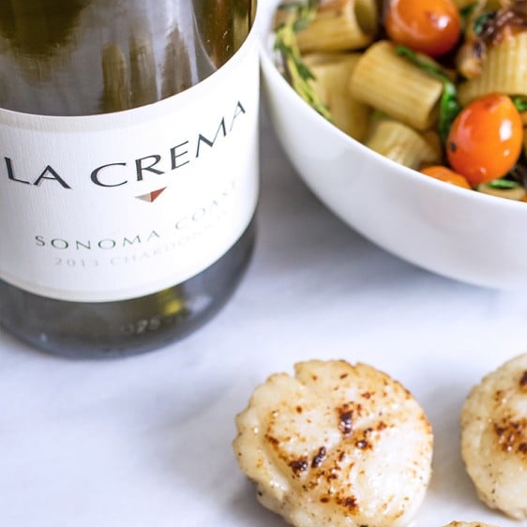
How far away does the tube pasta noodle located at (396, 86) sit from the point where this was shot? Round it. Approximately 48cm
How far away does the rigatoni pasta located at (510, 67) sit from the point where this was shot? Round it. Approximately 47cm
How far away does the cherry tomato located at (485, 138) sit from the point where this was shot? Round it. Approximately 46cm
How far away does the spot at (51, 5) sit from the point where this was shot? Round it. Approximately 40cm
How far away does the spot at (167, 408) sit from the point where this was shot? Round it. Approximately 46cm
